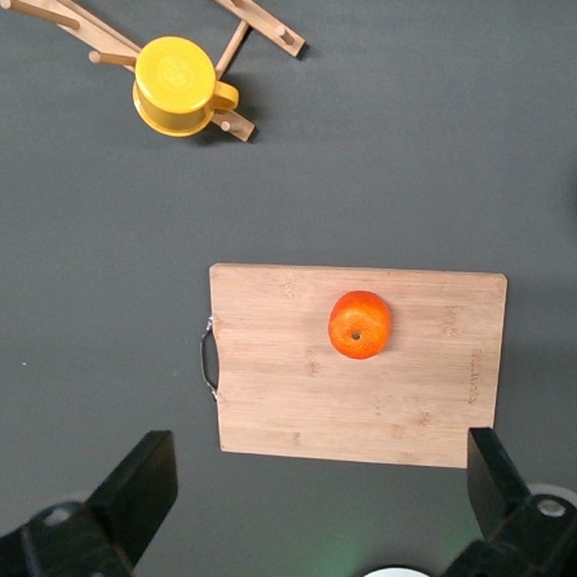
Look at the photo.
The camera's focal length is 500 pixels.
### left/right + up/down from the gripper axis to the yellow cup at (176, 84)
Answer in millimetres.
The in-plane displacement from the gripper axis to the yellow cup at (176, 84) amounts to 146 mm to the left and 201 mm up.

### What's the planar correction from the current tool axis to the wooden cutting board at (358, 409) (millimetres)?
The gripper should go 13 mm to the right and 137 mm down.

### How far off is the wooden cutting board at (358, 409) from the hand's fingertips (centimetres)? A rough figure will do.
44 cm, roughly.

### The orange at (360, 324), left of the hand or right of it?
Right for the orange at (360, 324).

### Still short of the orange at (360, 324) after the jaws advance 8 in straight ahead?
Yes

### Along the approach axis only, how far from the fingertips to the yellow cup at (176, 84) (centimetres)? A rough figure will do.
About 29 cm.

